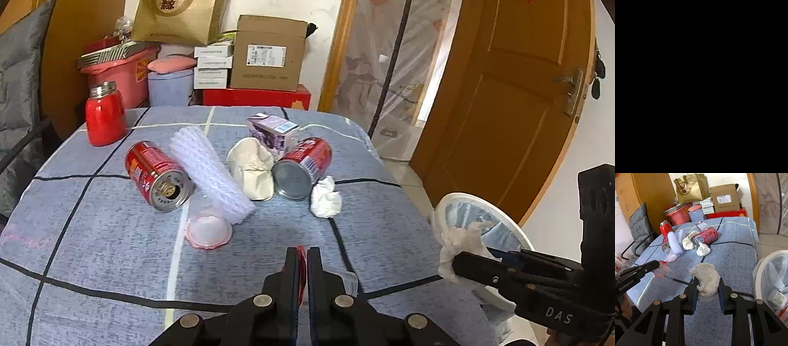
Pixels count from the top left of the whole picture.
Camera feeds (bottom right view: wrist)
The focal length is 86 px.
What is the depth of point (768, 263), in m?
0.186
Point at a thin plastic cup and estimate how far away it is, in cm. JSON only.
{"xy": [662, 271], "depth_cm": 19.2}
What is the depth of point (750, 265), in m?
0.194
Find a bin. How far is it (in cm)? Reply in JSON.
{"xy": [760, 264], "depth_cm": 18.1}
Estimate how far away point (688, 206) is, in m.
0.883
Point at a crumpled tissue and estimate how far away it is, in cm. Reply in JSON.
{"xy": [706, 276], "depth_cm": 10.7}
